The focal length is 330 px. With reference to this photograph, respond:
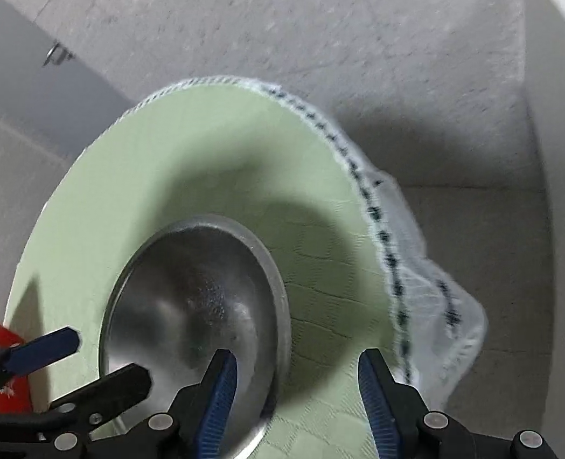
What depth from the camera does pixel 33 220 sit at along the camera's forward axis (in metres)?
1.471

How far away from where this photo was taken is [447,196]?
40.43 inches

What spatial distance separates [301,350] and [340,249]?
51 millimetres

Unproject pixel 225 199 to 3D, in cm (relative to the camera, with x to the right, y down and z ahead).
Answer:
(-3.6, -2.0, 21.2)

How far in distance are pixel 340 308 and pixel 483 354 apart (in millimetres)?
880

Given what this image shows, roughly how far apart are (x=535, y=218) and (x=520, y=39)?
0.605 meters

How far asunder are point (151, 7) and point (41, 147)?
131.7cm

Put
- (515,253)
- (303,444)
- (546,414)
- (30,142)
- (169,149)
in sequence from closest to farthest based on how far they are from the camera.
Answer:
(303,444), (169,149), (546,414), (515,253), (30,142)

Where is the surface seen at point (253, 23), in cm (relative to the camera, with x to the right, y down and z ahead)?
(-7.2, -48.8, 66.9)

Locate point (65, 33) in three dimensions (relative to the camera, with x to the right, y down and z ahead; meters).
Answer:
(-0.649, -0.615, 0.707)

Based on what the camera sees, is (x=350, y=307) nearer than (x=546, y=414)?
Yes

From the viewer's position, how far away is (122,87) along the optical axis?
936mm

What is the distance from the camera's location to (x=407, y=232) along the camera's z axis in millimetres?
158

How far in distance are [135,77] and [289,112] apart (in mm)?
915

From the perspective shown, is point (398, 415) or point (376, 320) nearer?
point (398, 415)

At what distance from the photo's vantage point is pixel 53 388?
24.0 centimetres

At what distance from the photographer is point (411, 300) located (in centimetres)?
13.4

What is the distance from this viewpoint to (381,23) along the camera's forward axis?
1.955 ft

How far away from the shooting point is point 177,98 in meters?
0.305

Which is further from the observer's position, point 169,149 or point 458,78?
point 458,78

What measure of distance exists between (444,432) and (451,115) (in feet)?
2.953

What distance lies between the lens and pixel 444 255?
37.50 inches

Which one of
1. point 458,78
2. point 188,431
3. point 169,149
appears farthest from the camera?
point 458,78
